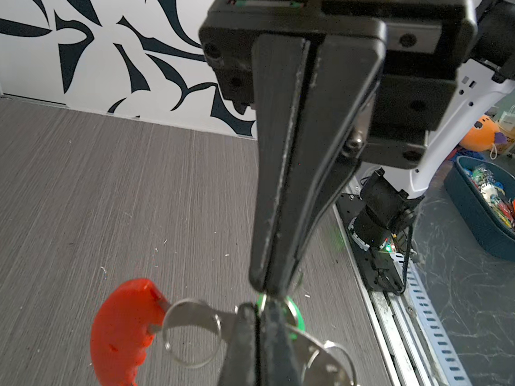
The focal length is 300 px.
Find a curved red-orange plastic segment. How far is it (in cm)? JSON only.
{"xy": [133, 309], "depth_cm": 13.0}
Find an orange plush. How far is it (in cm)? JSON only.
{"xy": [484, 134], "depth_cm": 83.0}
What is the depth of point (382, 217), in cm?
50.3
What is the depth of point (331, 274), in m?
0.507
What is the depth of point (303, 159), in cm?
9.3
